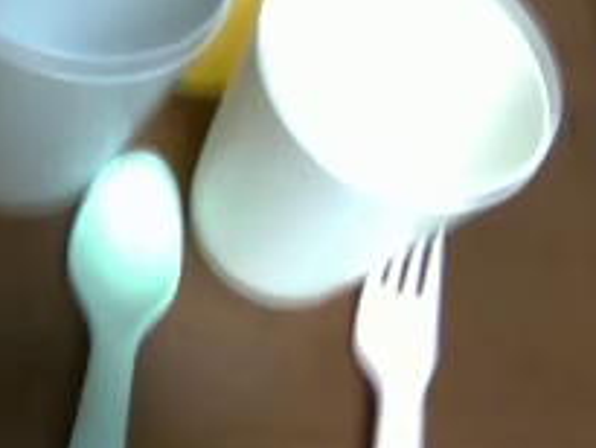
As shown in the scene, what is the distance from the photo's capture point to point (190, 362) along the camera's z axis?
268 mm

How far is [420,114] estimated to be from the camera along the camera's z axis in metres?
0.278

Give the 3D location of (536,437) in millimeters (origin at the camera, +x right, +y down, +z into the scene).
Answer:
(71, 66, 306)

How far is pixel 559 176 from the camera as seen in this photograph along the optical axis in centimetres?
36.3

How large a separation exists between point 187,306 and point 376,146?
0.071 metres

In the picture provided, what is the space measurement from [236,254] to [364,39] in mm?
68

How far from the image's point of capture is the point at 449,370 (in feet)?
1.000

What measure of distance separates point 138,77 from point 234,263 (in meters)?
0.082

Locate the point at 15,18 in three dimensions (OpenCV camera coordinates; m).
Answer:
(-0.082, -0.060, 0.268)

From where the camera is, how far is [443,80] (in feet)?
0.884

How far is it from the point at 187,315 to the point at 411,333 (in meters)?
0.071

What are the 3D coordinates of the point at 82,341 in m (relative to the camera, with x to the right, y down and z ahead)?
(-0.060, 0.033, 0.256)

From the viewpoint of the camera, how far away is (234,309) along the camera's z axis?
0.282 metres

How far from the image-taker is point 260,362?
0.278 meters

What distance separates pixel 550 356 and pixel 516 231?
0.045 metres

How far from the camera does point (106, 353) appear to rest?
0.252m

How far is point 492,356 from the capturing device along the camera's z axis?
314mm
